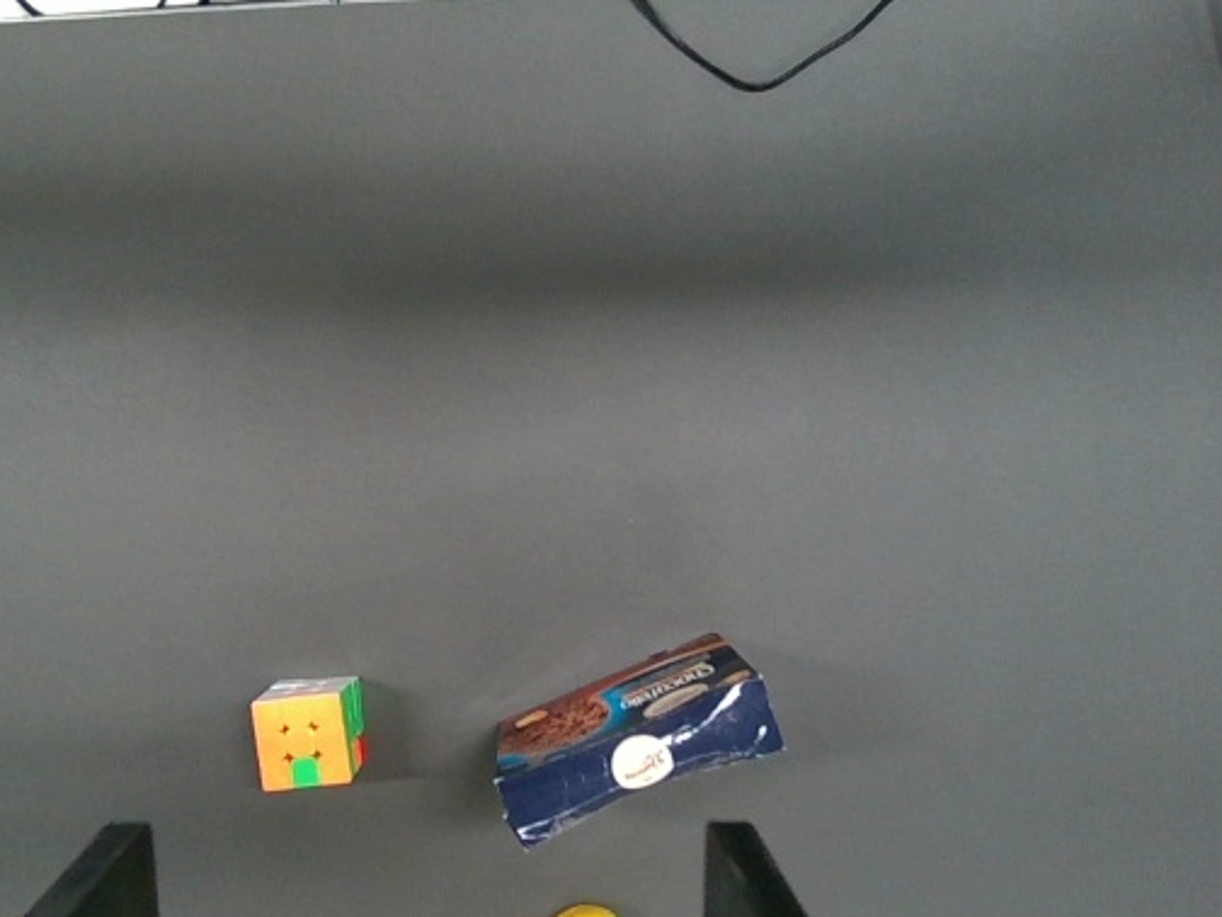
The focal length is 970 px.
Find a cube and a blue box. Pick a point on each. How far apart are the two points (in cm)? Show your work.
Cube: at (311, 738), depth ≈ 57.1 cm
Blue box: at (638, 738), depth ≈ 52.8 cm
Gap in the image plane ≈ 18.8 cm
Depth gap = 57.1 − 52.8 = 4.3 cm
Distance = √(gap in the image plane² + depth gap²) = √(18.8² + 4.3²) = 19.3 cm
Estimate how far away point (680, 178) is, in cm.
61.0
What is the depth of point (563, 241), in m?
0.61
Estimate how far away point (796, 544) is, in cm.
62.0
